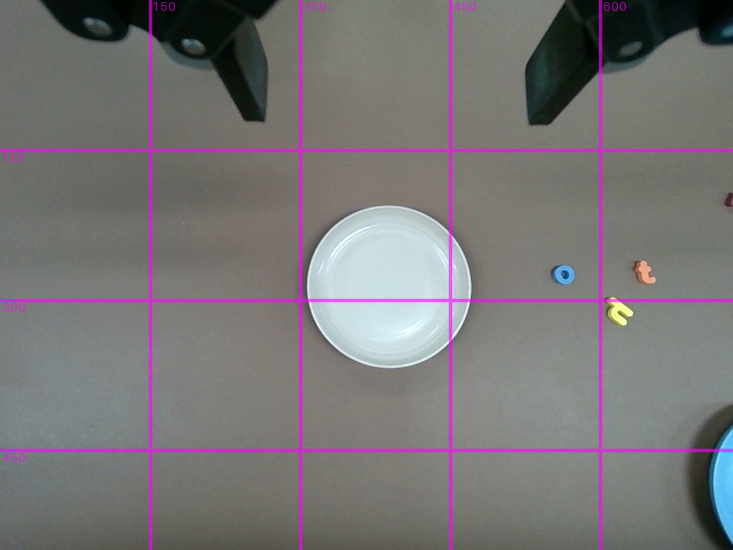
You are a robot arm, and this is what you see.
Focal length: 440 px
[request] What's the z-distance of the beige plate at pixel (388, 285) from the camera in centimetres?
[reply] 55.5
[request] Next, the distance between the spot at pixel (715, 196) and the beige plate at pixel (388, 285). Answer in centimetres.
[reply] 46.7
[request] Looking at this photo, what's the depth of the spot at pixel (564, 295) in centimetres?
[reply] 56.7
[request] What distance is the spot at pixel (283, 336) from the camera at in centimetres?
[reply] 54.6
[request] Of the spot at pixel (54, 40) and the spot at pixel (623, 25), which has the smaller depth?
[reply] spot at pixel (623, 25)
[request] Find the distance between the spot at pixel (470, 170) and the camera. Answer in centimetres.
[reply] 59.3
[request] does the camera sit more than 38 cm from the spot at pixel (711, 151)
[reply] Yes
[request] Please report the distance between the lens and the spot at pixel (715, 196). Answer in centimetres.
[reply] 59.9
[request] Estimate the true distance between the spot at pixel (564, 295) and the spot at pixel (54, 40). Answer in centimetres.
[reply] 76.6
